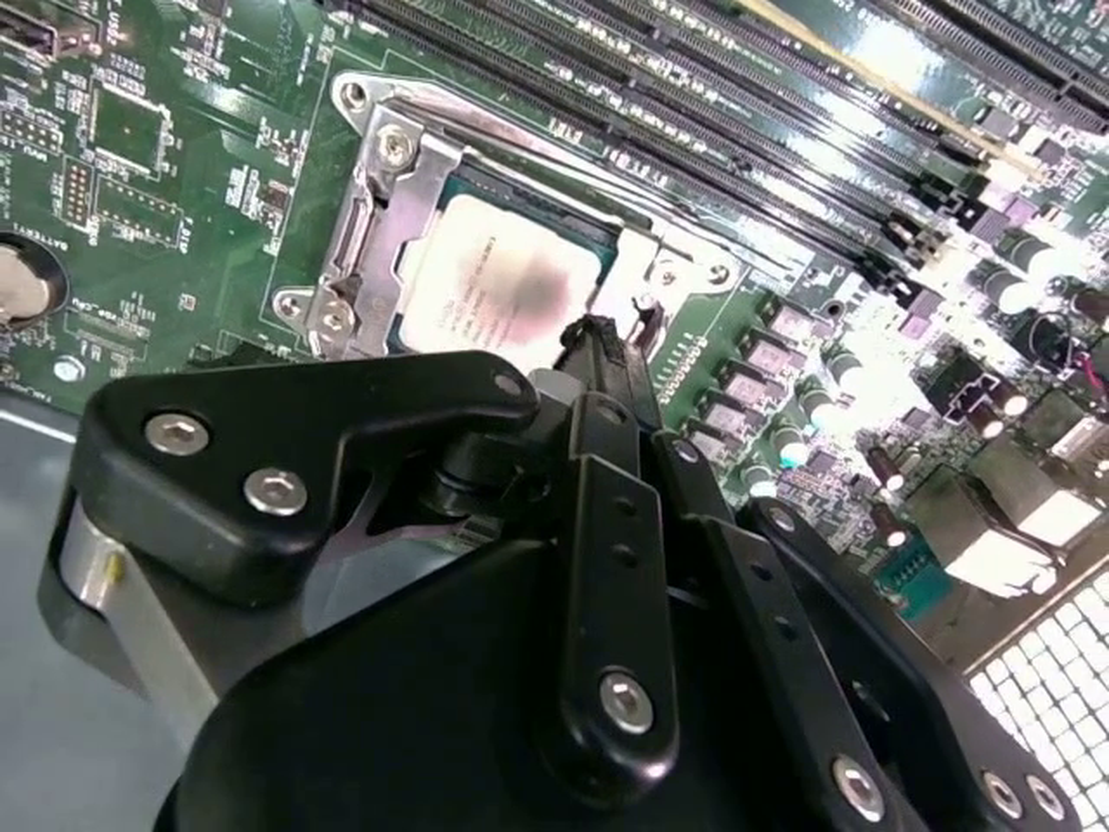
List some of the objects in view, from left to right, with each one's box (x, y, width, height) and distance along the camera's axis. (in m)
1. green computer motherboard: [0, 0, 1109, 617]; 0.161 m
2. black RAM slot: [317, 0, 548, 267]; 0.144 m
3. black RAM slot: [466, 0, 423, 236]; 0.154 m
4. black RAM slot: [561, 0, 363, 189]; 0.145 m
5. black RAM slot: [596, 0, 347, 149]; 0.142 m
6. cylindrical capacitor: [740, 461, 36, 36]; 0.198 m
7. cylindrical capacitor: [771, 425, 38, 45]; 0.190 m
8. cylindrical capacitor: [799, 387, 38, 43]; 0.184 m
9. cylindrical capacitor: [827, 350, 39, 45]; 0.177 m
10. cylindrical capacitor: [865, 447, 40, 45]; 0.195 m
11. cylindrical capacitor: [870, 503, 38, 45]; 0.203 m
12. black RAM slot: [870, 0, 239, 135]; 0.135 m
13. cylindrical capacitor: [967, 402, 38, 38]; 0.182 m
14. cylindrical capacitor: [983, 267, 60, 48]; 0.165 m
15. cylindrical capacitor: [989, 378, 40, 40]; 0.177 m
16. cylindrical capacitor: [996, 231, 85, 53]; 0.160 m
17. cylindrical capacitor: [1073, 288, 36, 43]; 0.169 m

